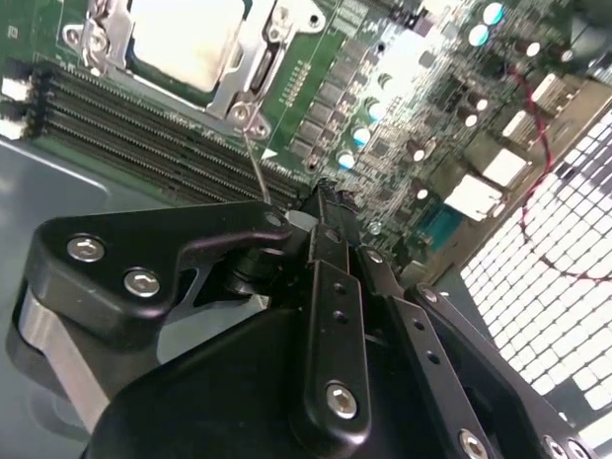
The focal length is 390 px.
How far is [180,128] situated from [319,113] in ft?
0.231

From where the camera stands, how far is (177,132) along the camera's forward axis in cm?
19.7

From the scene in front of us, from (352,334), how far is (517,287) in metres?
0.111

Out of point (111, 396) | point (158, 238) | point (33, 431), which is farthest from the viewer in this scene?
point (33, 431)

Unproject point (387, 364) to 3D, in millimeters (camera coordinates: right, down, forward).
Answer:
(18, 30, 86)

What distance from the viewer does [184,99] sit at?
188 mm

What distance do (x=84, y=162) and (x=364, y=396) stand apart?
0.655 feet

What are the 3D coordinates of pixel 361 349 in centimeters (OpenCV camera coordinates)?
(1.1, 2.3, 7.6)

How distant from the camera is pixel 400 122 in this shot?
0.194 m

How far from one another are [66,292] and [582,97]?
199 mm

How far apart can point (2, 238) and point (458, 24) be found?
259 mm

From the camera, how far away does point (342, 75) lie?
18.1cm

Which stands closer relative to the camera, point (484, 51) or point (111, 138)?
point (484, 51)

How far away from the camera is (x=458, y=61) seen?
17.9 cm

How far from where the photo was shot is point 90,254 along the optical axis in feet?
0.227

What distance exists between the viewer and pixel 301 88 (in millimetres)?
186

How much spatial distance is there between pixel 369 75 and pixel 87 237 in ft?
0.491

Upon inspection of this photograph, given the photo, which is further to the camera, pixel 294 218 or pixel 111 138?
pixel 111 138

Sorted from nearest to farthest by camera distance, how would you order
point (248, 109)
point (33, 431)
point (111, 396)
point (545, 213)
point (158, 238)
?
point (111, 396), point (158, 238), point (545, 213), point (248, 109), point (33, 431)

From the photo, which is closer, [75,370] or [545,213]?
[75,370]

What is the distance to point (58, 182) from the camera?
200 millimetres

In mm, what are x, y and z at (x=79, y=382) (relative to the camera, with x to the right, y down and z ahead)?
(-38, 26, 65)

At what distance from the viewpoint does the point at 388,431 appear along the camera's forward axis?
2.69 inches
